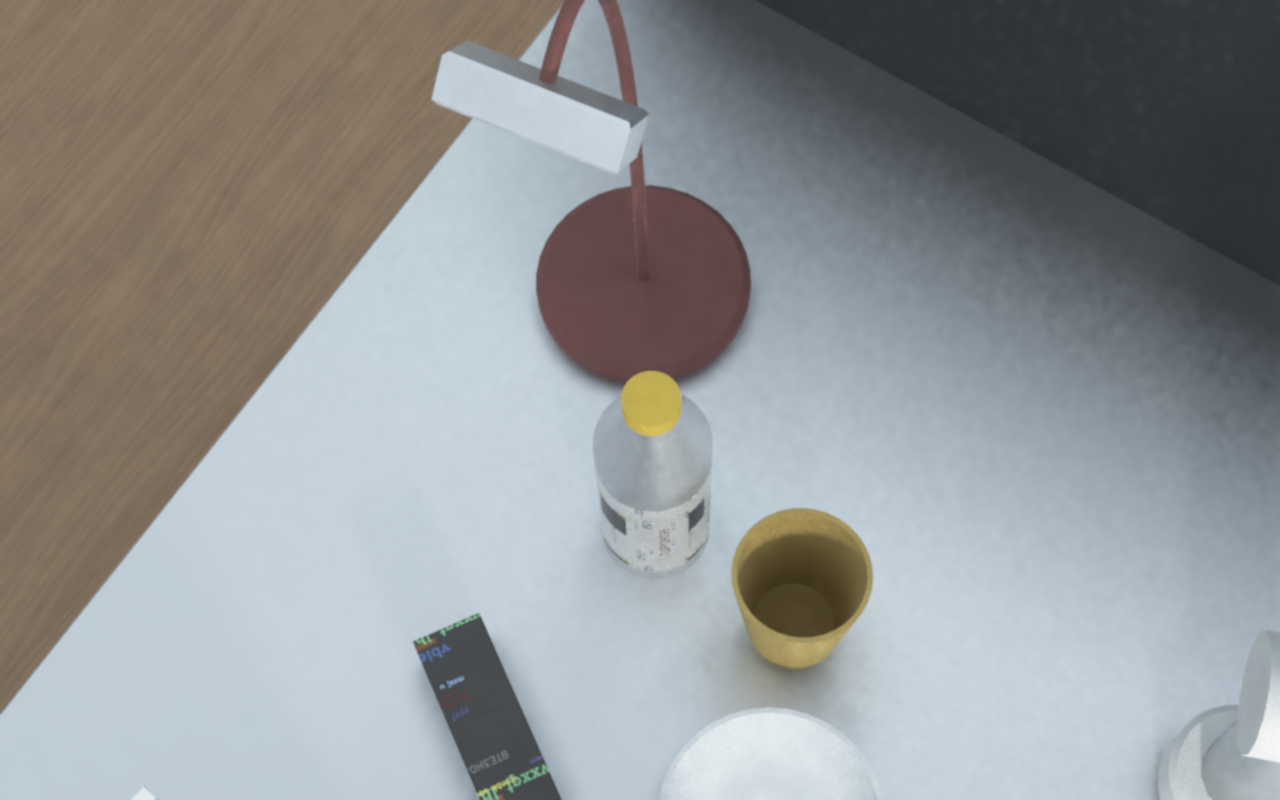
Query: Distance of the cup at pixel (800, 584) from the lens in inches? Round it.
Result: 47 inches
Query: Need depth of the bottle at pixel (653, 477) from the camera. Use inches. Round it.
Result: 42 inches
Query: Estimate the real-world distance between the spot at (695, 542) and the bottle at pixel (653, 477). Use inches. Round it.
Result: 5 inches
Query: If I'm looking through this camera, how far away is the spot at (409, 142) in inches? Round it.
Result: 81 inches
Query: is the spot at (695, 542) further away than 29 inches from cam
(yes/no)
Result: yes
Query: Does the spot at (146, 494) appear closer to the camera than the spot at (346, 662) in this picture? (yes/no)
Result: no
